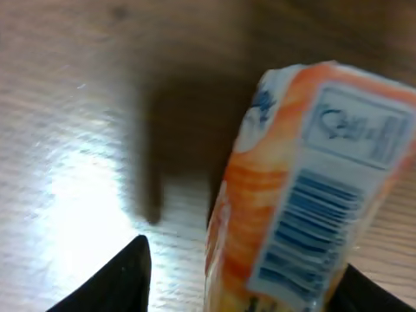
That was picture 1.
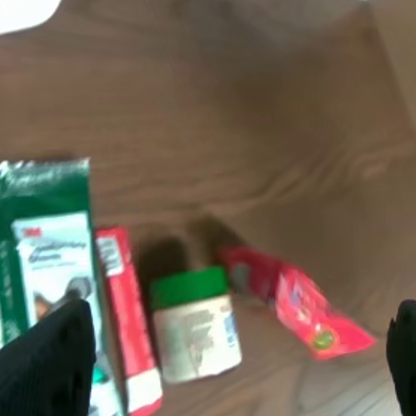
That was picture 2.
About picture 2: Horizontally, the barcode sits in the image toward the left.
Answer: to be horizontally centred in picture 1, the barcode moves left.
